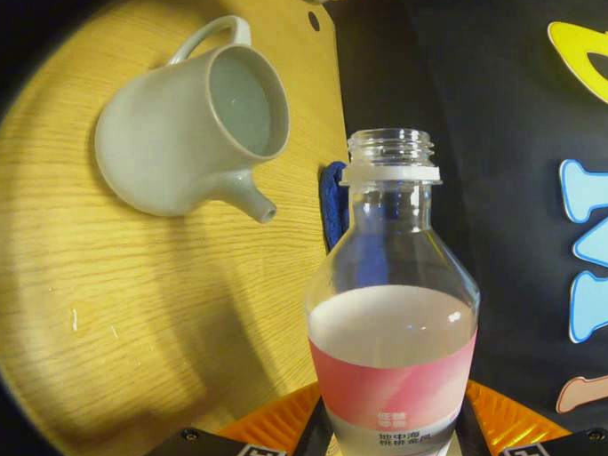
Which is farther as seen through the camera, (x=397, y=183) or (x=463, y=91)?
(x=463, y=91)

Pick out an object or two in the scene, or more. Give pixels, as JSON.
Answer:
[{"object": "wooden table", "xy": [88, 305]}, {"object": "white teapot", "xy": [195, 127]}]

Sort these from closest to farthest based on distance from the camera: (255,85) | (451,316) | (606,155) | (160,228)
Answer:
(451,316), (255,85), (160,228), (606,155)

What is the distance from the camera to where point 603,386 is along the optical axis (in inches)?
9.92

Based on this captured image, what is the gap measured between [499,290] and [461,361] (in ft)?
1.306

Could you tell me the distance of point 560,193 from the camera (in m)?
0.307

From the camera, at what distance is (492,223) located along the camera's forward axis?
1.194 feet

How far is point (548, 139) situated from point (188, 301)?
1.700ft

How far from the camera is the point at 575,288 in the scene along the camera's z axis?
0.298m

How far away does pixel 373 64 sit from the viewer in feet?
1.451

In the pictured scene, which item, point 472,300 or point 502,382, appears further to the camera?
point 502,382

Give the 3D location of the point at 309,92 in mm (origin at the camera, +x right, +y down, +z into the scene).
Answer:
(-7, -218, 366)

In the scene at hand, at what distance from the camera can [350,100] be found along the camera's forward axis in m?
0.469

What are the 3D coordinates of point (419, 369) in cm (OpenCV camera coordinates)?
(3.0, 4.5, 6.5)

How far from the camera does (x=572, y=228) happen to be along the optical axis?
299 millimetres

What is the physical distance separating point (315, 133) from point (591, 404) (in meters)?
0.879

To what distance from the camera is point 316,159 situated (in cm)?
36.3

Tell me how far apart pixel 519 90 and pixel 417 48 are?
8.11 inches
